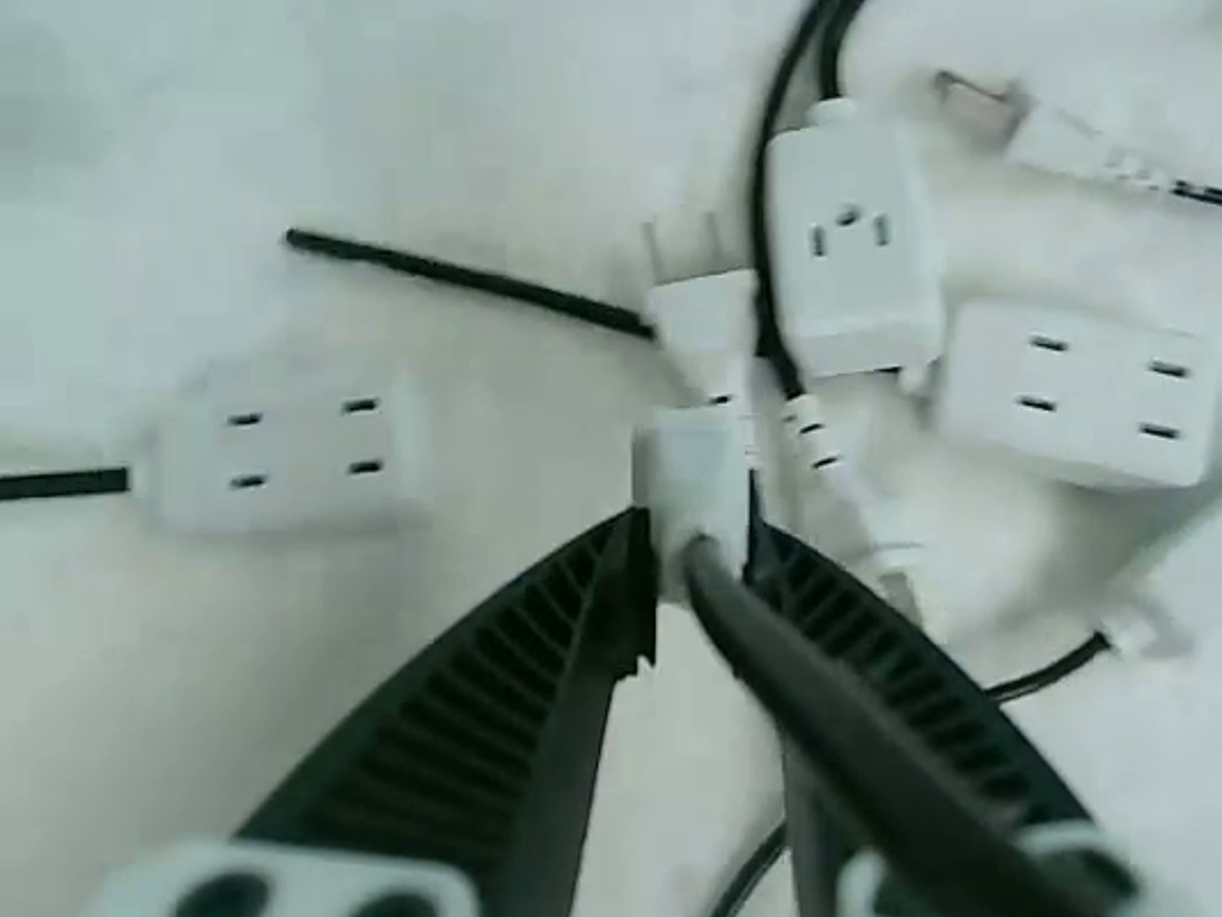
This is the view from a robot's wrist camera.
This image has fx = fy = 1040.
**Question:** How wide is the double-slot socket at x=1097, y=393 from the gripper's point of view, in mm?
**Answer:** Best guess: 32 millimetres.

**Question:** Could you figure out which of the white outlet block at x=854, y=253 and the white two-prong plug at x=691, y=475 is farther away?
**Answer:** The farther one is the white outlet block.

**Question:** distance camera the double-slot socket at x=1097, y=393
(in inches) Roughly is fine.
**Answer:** 8 inches.

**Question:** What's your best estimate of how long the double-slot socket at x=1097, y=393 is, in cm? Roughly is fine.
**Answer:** My estimate is 5 centimetres.

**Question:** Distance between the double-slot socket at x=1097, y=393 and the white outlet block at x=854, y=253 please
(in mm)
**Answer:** Roughly 52 millimetres in a straight line.

